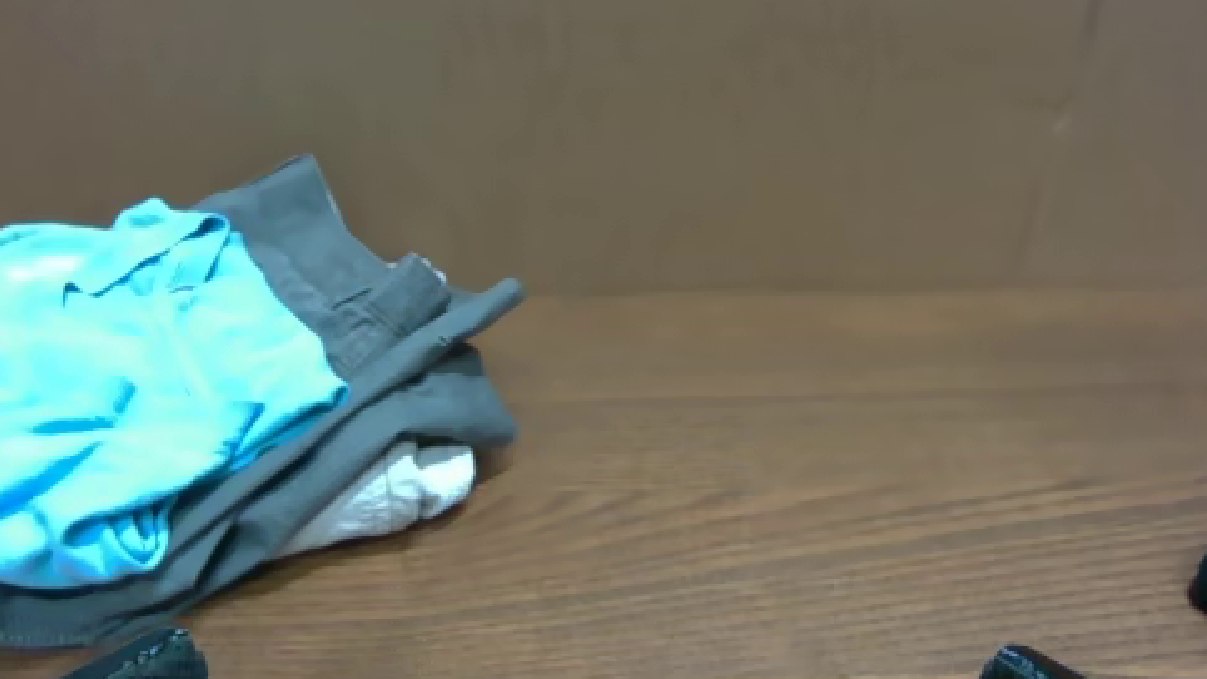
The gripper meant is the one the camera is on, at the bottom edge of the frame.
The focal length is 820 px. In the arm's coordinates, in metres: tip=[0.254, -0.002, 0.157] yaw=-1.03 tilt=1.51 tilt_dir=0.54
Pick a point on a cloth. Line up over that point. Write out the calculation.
Cloth: at (106, 359)
Where the gripper would land: below the image
Offset right in the image ≈ -0.203 m
Offset up in the image ≈ 0.231 m
Image right, in the arm's axes = (cos(yaw), sin(yaw)) = (cos(-1.03), sin(-1.03)) = (0.515, -0.857)
Image up, in the arm's axes = (-sin(yaw), cos(yaw)) = (0.857, 0.515)
Move = offset right × image right + offset up × image up = -0.203 × (0.515, -0.857) + 0.231 × (0.857, 0.515) = (0.093, 0.293) m
New position = tip + move = (0.254, -0.002) + (0.093, 0.293) = (0.347, 0.291) m
Distance to move = √(0.093² + 0.293²) = 0.307 m
Lined up before the move (within 0.02 m)? 0.307 ≥ 0.02, so no
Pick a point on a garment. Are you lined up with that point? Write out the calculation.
Garment: at (389, 319)
Where the gripper would land: below the image
Offset right in the image ≈ -0.103 m
Offset up in the image ≈ 0.306 m
Image right, in the arm's axes = (cos(yaw), sin(yaw)) = (cos(-1.03), sin(-1.03)) = (0.515, -0.857)
Image up, in the arm's axes = (-sin(yaw), cos(yaw)) = (0.857, 0.515)
Move = offset right × image right + offset up × image up = -0.103 × (0.515, -0.857) + 0.306 × (0.857, 0.515) = (0.209, 0.246) m
New position = tip + move = (0.254, -0.002) + (0.209, 0.246) = (0.463, 0.244) m
Distance to move = √(0.209² + 0.246²) = 0.323 m
Lined up (within 0.02 m)? 0.323 ≥ 0.02, so no
